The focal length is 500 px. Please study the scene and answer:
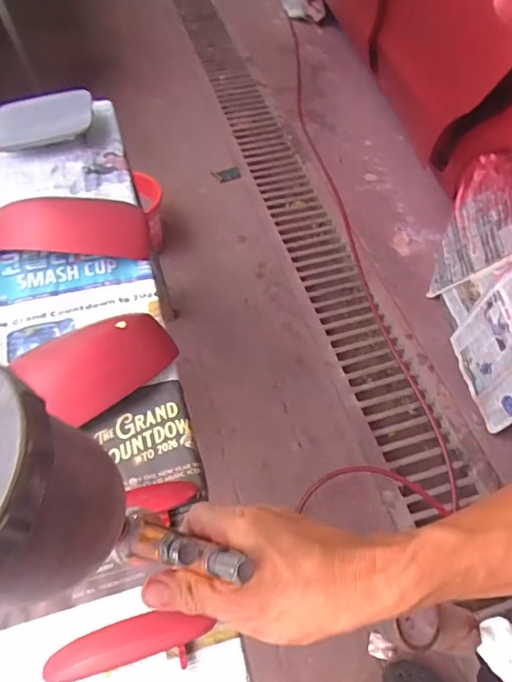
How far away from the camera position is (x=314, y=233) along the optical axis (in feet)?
6.425

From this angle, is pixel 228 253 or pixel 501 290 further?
pixel 228 253

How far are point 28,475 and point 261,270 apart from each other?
1.619 metres

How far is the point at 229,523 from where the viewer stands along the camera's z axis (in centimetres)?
31.7

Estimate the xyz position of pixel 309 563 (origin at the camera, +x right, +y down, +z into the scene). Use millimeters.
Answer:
(32, 130, 287)

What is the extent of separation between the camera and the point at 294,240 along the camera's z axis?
1.927 metres

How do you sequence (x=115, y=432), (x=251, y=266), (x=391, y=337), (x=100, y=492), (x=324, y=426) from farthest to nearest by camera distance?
(x=251, y=266) → (x=391, y=337) → (x=324, y=426) → (x=115, y=432) → (x=100, y=492)

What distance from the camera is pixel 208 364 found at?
1.548 meters

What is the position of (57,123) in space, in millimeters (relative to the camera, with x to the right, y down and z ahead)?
(-382, -420, 974)

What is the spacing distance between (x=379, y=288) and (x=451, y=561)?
154.1 cm

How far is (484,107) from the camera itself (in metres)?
1.310

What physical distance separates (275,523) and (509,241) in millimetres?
1244

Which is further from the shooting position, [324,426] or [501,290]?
[324,426]

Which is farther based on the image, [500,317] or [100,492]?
[500,317]

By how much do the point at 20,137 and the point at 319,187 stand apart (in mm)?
1387

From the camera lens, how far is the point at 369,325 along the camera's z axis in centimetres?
171.2

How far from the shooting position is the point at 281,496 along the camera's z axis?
1.318 m

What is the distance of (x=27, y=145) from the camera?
0.967m

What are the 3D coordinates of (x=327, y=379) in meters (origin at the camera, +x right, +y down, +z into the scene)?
(0.220, 0.120, 1.521)

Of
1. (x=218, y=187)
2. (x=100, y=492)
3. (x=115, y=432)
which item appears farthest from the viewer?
(x=218, y=187)

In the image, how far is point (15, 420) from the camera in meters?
0.199

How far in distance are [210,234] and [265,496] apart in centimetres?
99.8

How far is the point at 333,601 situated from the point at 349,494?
42.23 inches
